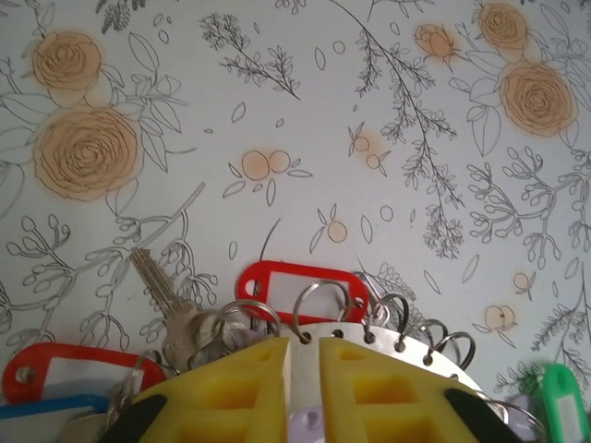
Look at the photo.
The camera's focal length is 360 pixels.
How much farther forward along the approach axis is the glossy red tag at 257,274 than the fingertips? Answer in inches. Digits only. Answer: 1.8
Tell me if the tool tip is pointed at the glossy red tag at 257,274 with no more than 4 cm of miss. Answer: Yes
